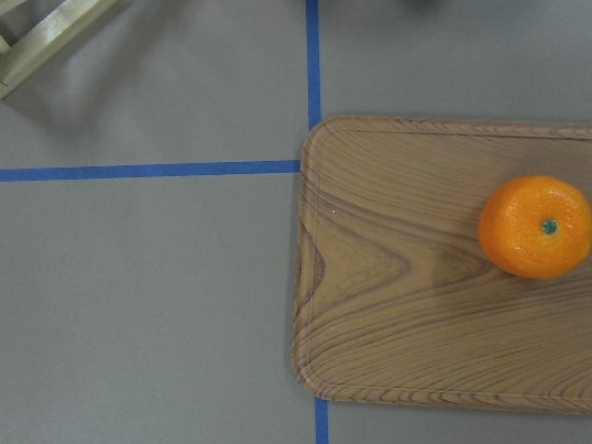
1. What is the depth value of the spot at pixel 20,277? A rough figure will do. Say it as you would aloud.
Forty-one centimetres
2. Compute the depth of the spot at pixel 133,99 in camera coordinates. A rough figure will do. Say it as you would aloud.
Forty-two centimetres
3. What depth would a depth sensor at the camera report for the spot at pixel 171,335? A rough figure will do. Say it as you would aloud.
Forty centimetres
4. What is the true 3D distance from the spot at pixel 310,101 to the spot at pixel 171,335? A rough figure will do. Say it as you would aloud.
Twenty-one centimetres
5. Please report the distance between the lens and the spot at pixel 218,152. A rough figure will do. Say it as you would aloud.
Forty-one centimetres
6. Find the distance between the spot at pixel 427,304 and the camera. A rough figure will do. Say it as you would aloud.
Thirty-eight centimetres
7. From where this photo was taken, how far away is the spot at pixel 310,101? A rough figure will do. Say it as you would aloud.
Forty-one centimetres
